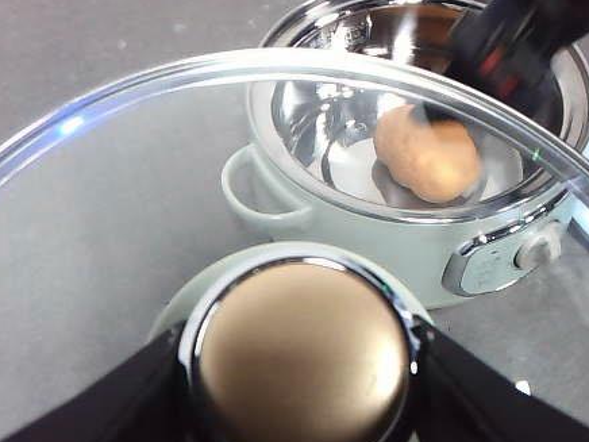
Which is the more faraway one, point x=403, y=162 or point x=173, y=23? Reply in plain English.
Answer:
It would be point x=173, y=23.
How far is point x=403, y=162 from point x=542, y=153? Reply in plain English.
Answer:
Best guess: 27.0 cm.
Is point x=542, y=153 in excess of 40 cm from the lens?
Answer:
No.
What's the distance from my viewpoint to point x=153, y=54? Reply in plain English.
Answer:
About 66.2 cm.
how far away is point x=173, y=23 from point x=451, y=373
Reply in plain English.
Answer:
Straight line: 65.8 cm.
